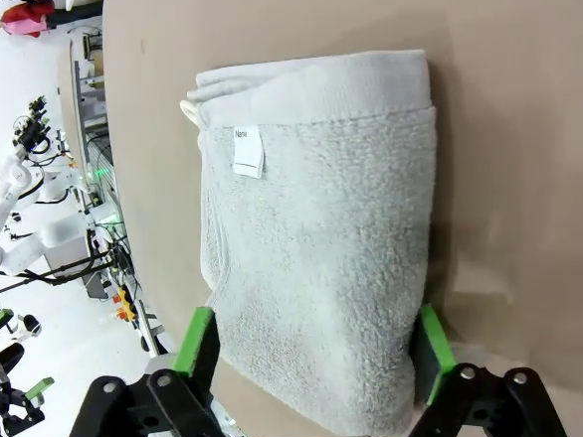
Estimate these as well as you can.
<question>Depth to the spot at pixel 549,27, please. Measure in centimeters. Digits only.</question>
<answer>7.3</answer>
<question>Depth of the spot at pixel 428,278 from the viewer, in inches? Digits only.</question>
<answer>5.4</answer>
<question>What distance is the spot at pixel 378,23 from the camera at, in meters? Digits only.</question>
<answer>0.119</answer>
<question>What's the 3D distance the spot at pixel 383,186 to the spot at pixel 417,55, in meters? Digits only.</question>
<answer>0.043</answer>
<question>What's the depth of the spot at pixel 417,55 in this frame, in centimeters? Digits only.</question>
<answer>10.0</answer>
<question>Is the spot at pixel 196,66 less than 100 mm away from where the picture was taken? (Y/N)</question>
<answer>N</answer>
